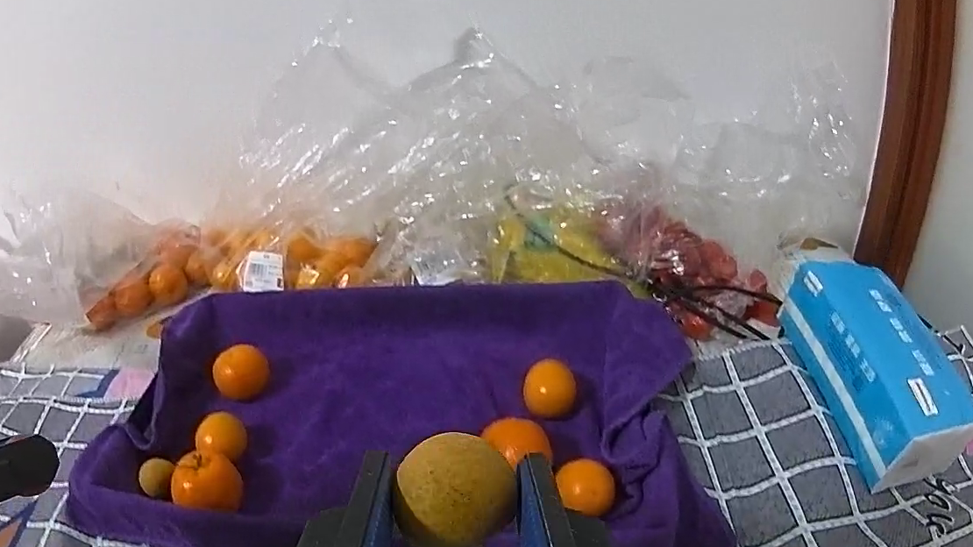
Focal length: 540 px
Set the gripper width for the yellow round fruit @ <457, 492>: how wide is it?
[A] 1.8 inches
[B] 1.1 inches
=> [B]
Guess how far the yellow round fruit @ <457, 492> is from the lens.
[A] 4.2 inches
[B] 7.0 inches
[C] 11.7 inches
[D] 19.7 inches
=> [A]
camera to the blue tissue pack distance pls
[A] 8.5 inches
[B] 13.6 inches
[C] 5.4 inches
[D] 3.4 inches
=> [A]
